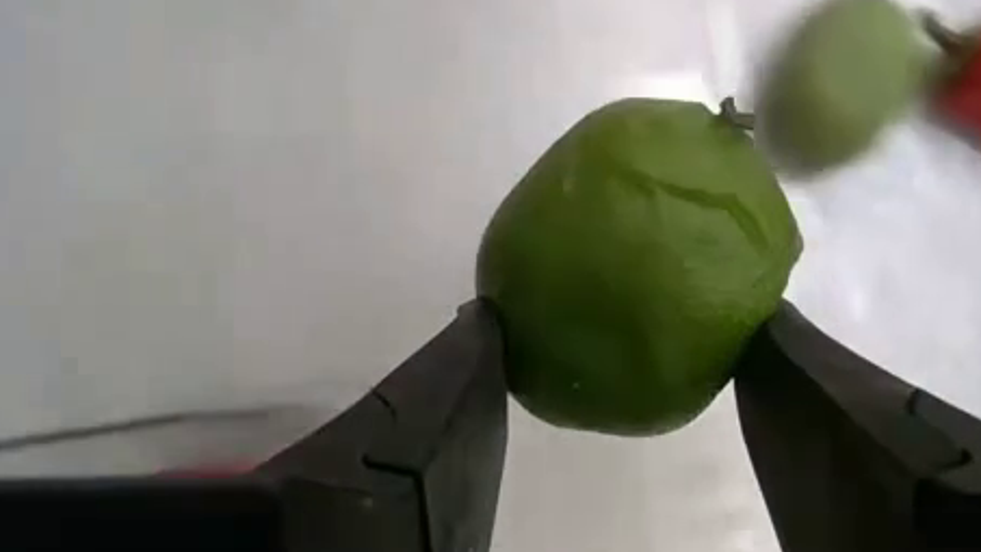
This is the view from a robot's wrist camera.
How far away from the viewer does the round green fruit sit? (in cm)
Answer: The camera is 9 cm from the round green fruit.
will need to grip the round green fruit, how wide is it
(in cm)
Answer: Maybe 5 cm.
